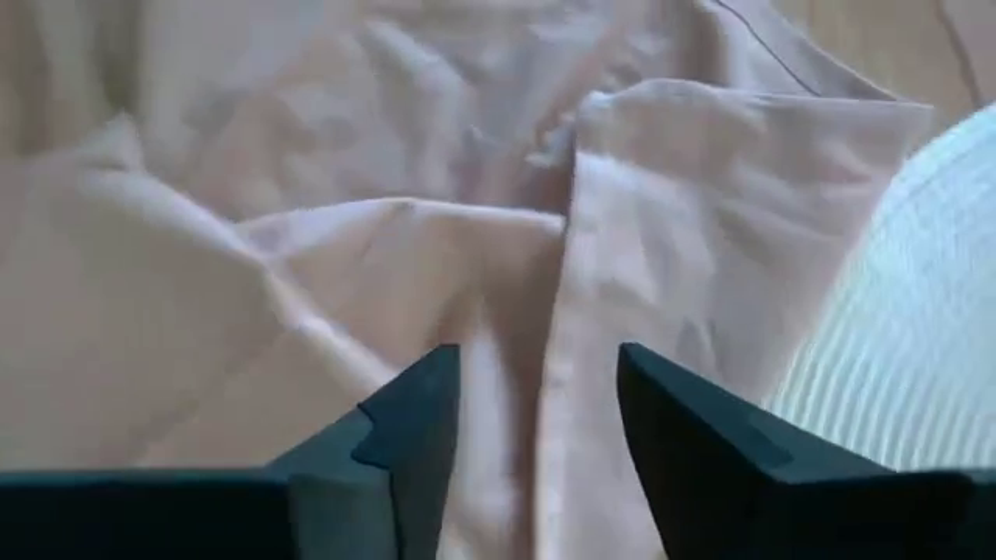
- How far into the scene is the cloth seen at [531, 179], counting from the camera, in cm?
- The depth is 20.2cm.
- Is the cloth seen at [531, 179] on the gripper's line, within 4cm? True or false?
- True
